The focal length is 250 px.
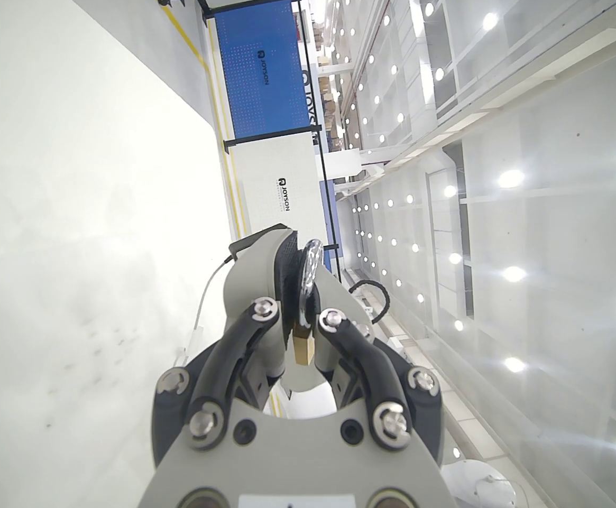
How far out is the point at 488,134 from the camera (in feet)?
21.295

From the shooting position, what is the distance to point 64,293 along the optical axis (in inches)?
7.74

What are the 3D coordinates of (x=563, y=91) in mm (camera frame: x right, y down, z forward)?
(5192, -3305, 4694)

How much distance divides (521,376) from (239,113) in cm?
827.5

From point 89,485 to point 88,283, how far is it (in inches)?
6.84

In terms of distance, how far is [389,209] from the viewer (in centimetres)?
942.9

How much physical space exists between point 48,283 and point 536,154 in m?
7.737

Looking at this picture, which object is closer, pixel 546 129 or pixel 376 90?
pixel 546 129

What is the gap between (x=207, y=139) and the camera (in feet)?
1.892

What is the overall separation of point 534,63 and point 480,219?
3.633 meters

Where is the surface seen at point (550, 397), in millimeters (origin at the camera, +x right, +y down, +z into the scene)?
(5542, 3278, 5337)

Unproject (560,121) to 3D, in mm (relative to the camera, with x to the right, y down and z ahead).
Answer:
(5177, -2719, 4827)

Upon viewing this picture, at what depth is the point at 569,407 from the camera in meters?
4.921

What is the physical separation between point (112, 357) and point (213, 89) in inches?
133.90

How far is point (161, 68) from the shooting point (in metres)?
1.707

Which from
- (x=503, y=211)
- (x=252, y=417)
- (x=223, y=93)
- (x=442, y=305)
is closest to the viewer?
(x=252, y=417)

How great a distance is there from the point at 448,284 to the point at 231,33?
8.111 metres

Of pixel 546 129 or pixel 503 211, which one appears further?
pixel 503 211

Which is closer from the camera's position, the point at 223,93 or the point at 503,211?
the point at 223,93

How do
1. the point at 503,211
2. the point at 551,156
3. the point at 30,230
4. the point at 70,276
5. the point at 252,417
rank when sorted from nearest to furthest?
the point at 252,417, the point at 30,230, the point at 70,276, the point at 551,156, the point at 503,211

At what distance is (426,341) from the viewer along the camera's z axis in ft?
28.971

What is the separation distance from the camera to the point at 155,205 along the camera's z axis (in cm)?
34.2

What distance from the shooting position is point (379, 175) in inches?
356.13
